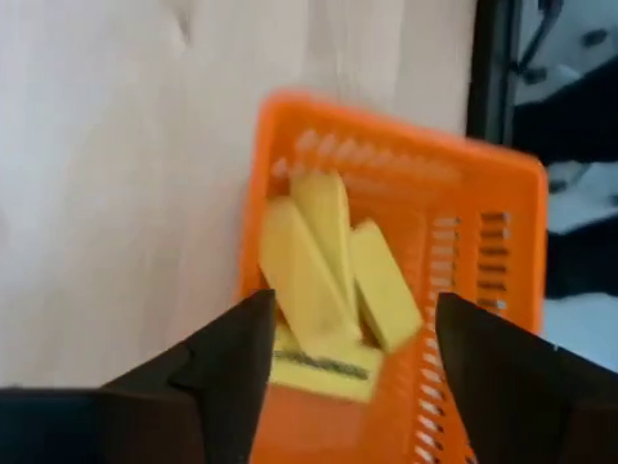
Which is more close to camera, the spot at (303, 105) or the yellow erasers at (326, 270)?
The spot at (303, 105).
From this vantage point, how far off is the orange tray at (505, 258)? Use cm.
16.9 centimeters.
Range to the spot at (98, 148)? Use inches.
Somewhere near 6.0 inches.
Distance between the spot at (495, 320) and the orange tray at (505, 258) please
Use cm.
It's about 9.5 centimeters.
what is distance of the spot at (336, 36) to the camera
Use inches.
Around 7.8 inches.
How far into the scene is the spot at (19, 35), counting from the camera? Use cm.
Looks like 14.4 centimeters.
